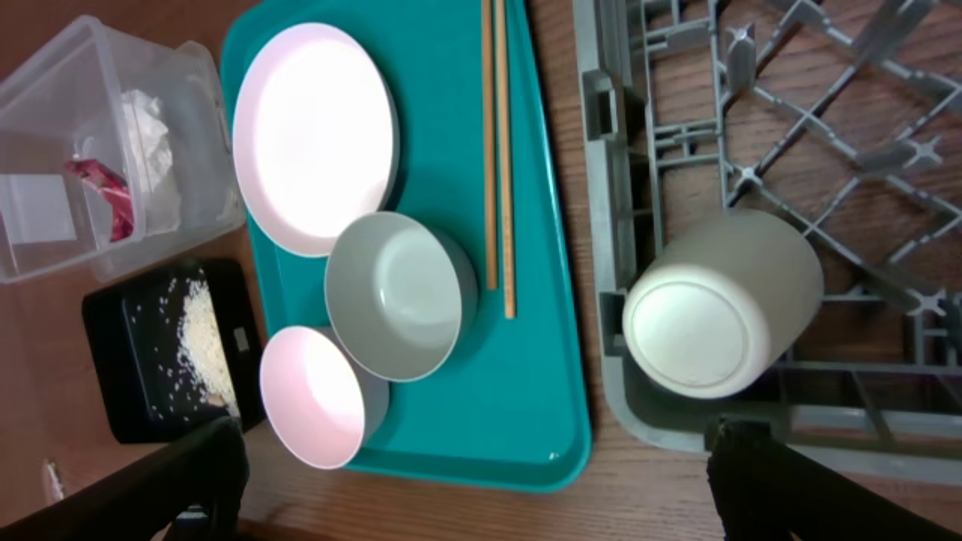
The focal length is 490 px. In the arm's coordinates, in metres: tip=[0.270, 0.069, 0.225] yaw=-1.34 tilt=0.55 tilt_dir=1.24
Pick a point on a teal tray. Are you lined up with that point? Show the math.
Teal tray: at (544, 302)
Spot straight below the gripper: (619, 311)
Gap right in the image: about -0.070 m
Gap up in the image: about -0.023 m
Image right, in the arm's axes = (cos(yaw), sin(yaw)) = (cos(-1.34), sin(-1.34)) = (0.229, -0.973)
Image up, in the arm's axes = (-sin(yaw), cos(yaw)) = (0.973, 0.229)
Move = gap right * image right + gap up * image up = -0.070 * (0.229, -0.973) + (-0.023) * (0.973, 0.229) = (-0.038, 0.063) m
New position = tip + move = (0.270, 0.069) + (-0.038, 0.063) = (0.232, 0.132) m
Length of the move = sqrt((-0.038)^2 + 0.063^2) = 0.074 m
Lined up (within 0.02 m)? 0.074 >= 0.02, so no
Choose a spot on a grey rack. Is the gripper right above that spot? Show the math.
Grey rack: at (609, 111)
Spot straight below the gripper: (619, 311)
Gap right in the image: about -0.012 m
Gap up in the image: about 0.087 m
Image right, in the arm's axes = (cos(yaw), sin(yaw)) = (cos(-1.34), sin(-1.34)) = (0.229, -0.973)
Image up, in the arm's axes = (-sin(yaw), cos(yaw)) = (0.973, 0.229)
Move = gap right * image right + gap up * image up = -0.012 * (0.229, -0.973) + 0.087 * (0.973, 0.229) = (0.082, 0.032) m
New position = tip + move = (0.270, 0.069) + (0.082, 0.032) = (0.352, 0.101) m
Length of the move = sqrt(0.082^2 + 0.032^2) = 0.088 m
Lined up (within 0.02 m)? 0.088 >= 0.02, so no
